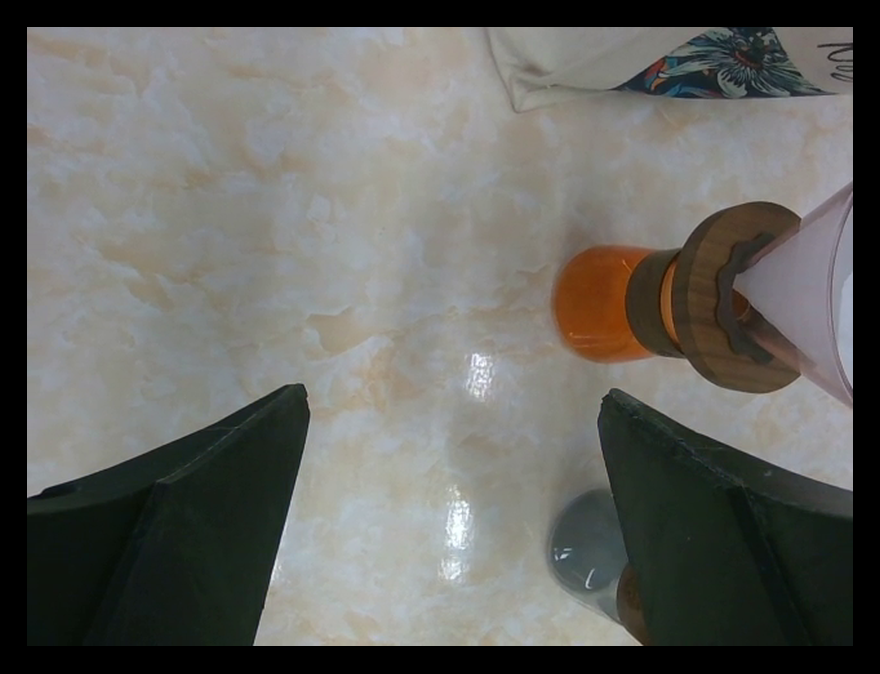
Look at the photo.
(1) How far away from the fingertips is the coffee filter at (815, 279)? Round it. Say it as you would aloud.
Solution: Six inches
